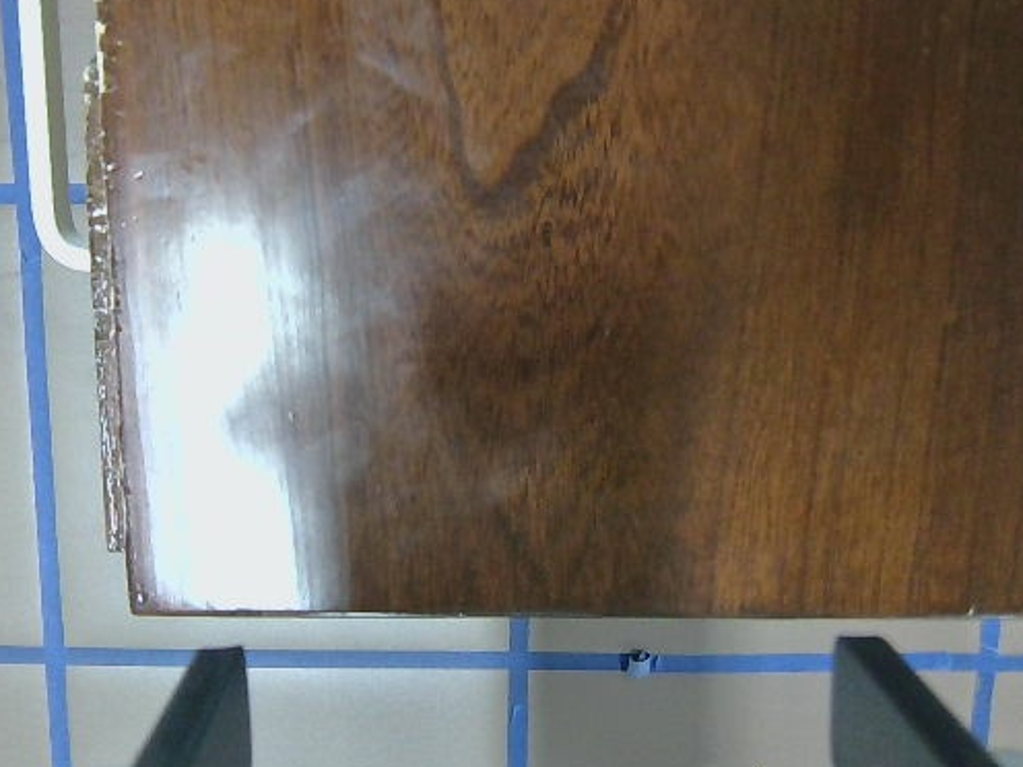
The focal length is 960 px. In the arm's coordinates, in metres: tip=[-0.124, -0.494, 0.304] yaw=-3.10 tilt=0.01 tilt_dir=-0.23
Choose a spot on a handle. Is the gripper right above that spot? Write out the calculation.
Handle: at (62, 238)
Where the gripper would land: (510, 491)
Offset right in the image ≈ -0.139 m
Offset up in the image ≈ 0.070 m
Image right, in the arm's axes = (cos(yaw), sin(yaw)) = (cos(-3.10), sin(-3.10)) = (-0.999, -0.042)
Image up, in the arm's axes = (-sin(yaw), cos(yaw)) = (0.042, -0.999)
Move = offset right × image right + offset up × image up = -0.139 × (-0.999, -0.042) + 0.070 × (0.042, -0.999) = (0.142, -0.064) m
New position = tip + move = (-0.124, -0.494) + (0.142, -0.064) = (0.018, -0.558) m
Distance to move = √(0.142² + (-0.064)²) = 0.156 m
Lined up (within 0.02 m)? 0.156 ≥ 0.02, so no
